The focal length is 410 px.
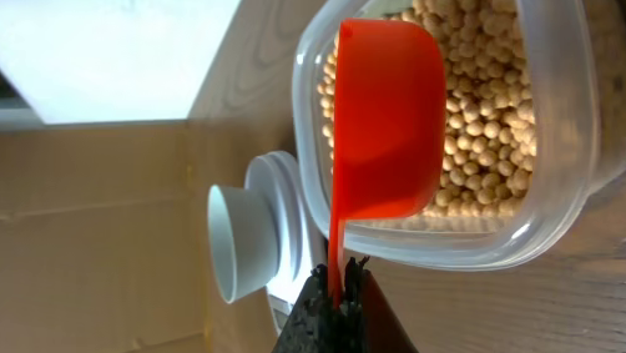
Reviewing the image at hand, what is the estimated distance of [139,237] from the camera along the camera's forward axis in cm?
112.1

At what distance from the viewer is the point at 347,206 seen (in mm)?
99

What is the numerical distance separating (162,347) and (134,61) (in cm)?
76.7

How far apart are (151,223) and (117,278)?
0.161 metres

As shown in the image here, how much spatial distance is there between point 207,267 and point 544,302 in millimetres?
959

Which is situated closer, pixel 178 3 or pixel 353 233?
pixel 353 233

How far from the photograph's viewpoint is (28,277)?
1.018 meters

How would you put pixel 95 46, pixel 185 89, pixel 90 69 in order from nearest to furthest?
pixel 95 46
pixel 90 69
pixel 185 89

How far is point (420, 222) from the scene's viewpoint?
6.86 inches

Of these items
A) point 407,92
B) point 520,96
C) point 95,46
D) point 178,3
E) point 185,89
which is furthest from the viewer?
point 185,89

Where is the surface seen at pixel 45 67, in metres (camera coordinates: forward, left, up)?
(0.727, 0.475, 0.194)

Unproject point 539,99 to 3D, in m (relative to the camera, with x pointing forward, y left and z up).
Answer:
(0.097, -0.056, 0.019)

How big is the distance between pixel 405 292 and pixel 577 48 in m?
0.218

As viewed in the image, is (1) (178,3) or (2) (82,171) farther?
(2) (82,171)

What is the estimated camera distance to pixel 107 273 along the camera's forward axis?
108.3cm

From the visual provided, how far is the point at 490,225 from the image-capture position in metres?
0.139

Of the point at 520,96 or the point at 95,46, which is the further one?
the point at 95,46

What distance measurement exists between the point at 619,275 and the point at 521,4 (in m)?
0.117

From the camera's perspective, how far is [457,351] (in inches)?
9.46

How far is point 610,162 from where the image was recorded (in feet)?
0.412

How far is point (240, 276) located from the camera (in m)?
0.371

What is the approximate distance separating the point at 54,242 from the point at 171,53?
25.10 inches

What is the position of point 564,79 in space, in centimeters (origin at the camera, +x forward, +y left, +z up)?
(9.4, -6.1, 2.3)
